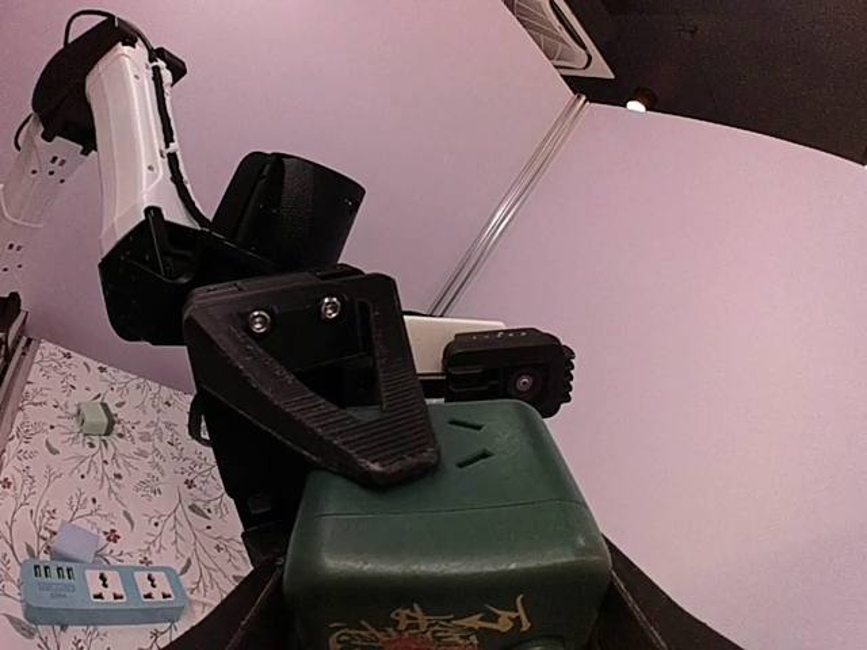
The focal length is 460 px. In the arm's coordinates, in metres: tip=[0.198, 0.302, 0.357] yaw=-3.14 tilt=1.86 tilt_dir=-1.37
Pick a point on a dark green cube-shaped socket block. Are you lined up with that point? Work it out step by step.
Dark green cube-shaped socket block: at (482, 554)
Going straight down, the gripper lands at: (441, 559)
Error right in the picture ≈ -0.005 m (measured in the arm's xy plane; from this camera angle, the point appears right of the landing spot)
Error up in the picture ≈ -0.028 m
Picture right, in the arm's axes = (cos(yaw), sin(yaw)) = (cos(-3.14), sin(-3.14)) = (-1.000, -0.002)
Picture up, in the arm's axes = (-sin(yaw), cos(yaw)) = (0.002, -1.000)
Move = error right × picture right + error up × picture up = -0.005 × (-1.000, -0.002) + (-0.028) × (0.002, -1.000) = (0.005, 0.028) m
New position = tip + move = (0.198, 0.302) + (0.005, 0.028) = (0.203, 0.330) m
Length of the move = √(0.005² + 0.028²) = 0.028 m
Lined up (within 0.02 m)? 0.028 ≥ 0.02, so no
